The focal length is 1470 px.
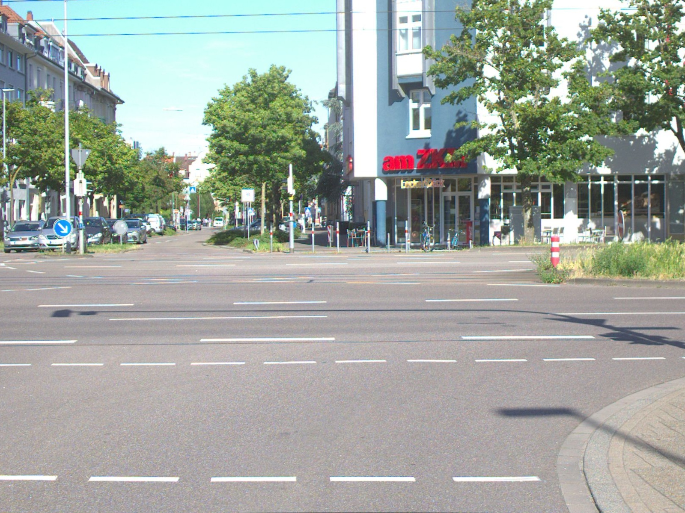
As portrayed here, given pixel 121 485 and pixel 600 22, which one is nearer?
pixel 121 485

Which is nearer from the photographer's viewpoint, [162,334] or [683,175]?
[162,334]

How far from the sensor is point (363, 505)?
795 centimetres

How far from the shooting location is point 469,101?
52.9 meters

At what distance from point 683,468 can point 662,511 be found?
1.20 m

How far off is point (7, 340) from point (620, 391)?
307 inches

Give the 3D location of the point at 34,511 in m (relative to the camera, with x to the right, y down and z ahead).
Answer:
(-1.63, 1.34, 7.76)

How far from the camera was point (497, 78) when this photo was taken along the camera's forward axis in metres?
52.7

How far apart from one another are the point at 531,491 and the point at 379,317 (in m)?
11.8

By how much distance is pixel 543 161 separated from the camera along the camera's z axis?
50.3 meters

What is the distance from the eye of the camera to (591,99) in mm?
50294

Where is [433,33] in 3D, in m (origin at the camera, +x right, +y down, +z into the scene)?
(3.77, -9.20, 60.72)

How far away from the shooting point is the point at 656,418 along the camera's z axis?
11008 mm

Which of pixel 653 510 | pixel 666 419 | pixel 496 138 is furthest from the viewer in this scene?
pixel 496 138

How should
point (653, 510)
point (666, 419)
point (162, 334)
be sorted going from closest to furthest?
point (653, 510), point (666, 419), point (162, 334)

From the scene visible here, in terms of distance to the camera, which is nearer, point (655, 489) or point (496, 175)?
point (655, 489)

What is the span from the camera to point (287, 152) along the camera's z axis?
76.2m

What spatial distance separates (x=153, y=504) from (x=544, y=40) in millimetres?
44863

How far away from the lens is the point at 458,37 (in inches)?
2376

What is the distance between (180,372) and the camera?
14.0m

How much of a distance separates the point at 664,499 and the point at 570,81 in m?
44.7

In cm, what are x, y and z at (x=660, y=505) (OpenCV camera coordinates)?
(171, 133, 788)

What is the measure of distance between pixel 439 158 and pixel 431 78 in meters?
3.30
